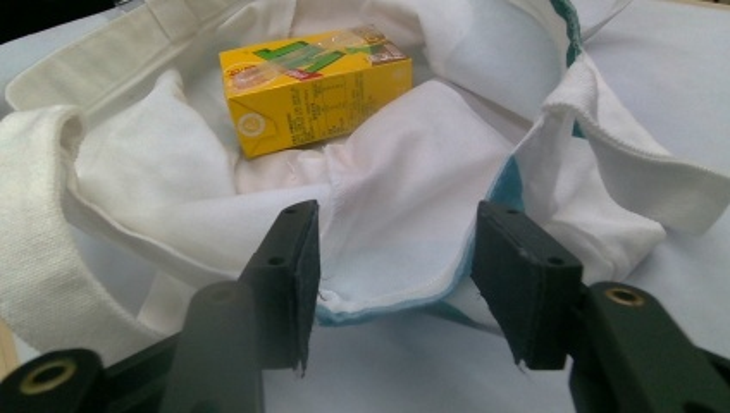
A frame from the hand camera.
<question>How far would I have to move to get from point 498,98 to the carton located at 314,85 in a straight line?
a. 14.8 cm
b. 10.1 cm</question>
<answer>b.</answer>
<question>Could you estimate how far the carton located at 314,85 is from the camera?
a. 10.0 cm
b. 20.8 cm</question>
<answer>b.</answer>
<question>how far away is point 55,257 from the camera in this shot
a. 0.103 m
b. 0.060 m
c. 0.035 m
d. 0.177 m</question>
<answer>a.</answer>
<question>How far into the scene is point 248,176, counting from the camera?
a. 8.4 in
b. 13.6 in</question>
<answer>a.</answer>
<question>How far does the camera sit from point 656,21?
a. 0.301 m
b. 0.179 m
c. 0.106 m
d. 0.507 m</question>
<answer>a.</answer>
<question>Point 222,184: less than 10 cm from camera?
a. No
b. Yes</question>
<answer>a.</answer>
